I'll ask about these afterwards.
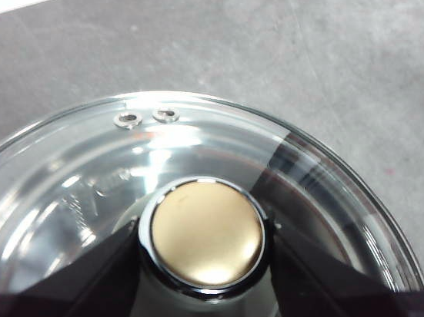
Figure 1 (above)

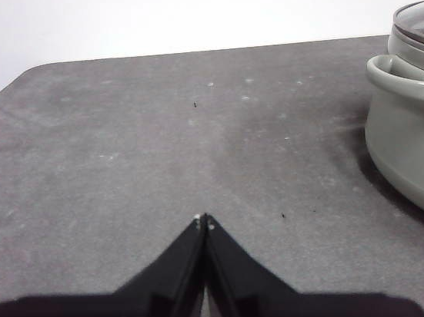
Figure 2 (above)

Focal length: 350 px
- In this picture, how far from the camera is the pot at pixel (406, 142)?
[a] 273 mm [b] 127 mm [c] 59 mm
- a
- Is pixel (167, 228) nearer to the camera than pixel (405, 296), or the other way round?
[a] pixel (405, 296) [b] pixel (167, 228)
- a
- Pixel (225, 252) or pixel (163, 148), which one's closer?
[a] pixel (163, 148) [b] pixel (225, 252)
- b
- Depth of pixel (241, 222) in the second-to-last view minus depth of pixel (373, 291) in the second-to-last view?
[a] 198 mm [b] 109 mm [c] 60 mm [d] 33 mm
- d
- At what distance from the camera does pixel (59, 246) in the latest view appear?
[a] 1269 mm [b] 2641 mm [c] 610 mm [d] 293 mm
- d
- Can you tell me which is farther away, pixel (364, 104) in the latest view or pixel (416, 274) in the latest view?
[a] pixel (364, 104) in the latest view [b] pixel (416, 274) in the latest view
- a
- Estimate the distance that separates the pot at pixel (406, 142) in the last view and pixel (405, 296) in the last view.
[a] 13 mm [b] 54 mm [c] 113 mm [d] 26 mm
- c
